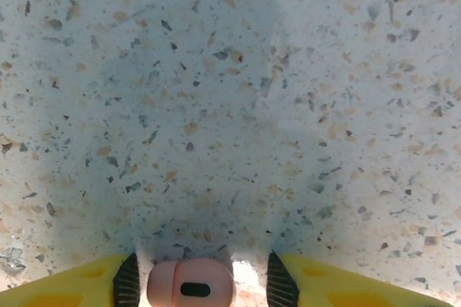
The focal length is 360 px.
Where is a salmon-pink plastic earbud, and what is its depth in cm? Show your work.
Pixel: (194, 289)
Opposite edges: (151, 305), (231, 305)
Size in pixels = 231 - 151 = 80 px
Physical size ≈ 1.9 cm
Depth = focal length × physical size / size in pixels = 360 × 1.9 / 80 = 8.6 cm
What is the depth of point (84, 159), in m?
0.086
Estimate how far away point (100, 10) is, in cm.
7.6
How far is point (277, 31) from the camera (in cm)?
7.7
